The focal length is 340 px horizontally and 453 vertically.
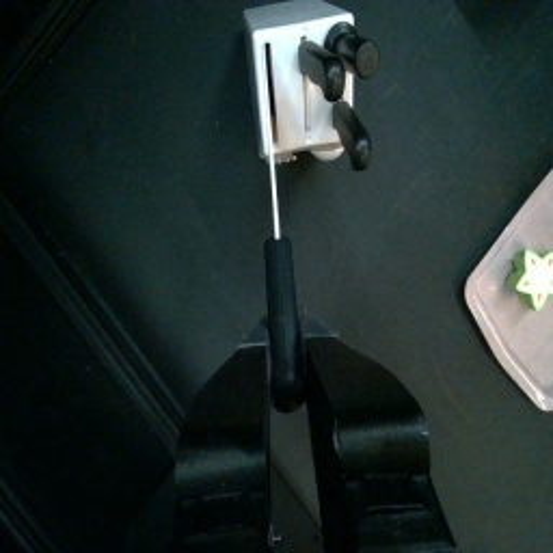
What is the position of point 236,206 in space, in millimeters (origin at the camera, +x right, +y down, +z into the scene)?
(-44, -59, 362)

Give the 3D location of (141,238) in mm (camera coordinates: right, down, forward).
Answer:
(-146, -33, 363)

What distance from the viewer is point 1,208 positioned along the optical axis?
0.346 m

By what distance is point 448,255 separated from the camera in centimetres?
36.5

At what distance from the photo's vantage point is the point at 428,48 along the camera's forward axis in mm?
357

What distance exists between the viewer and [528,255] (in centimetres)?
33.5

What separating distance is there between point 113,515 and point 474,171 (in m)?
0.487

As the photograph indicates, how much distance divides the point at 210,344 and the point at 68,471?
0.632ft

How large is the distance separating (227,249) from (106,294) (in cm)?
13.7

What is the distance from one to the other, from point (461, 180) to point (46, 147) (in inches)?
17.54

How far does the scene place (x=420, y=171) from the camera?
0.362 metres

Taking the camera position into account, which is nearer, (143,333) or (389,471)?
(389,471)

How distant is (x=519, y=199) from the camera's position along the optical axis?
36.2cm

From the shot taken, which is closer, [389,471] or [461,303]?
[389,471]

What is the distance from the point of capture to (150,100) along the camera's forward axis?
1.170 ft

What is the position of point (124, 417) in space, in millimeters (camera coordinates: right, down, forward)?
(-168, 114, 369)

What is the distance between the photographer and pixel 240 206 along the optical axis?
36.2 cm

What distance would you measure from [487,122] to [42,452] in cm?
55.6

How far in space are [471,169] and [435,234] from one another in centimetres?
6.5

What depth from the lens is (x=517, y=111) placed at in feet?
1.177
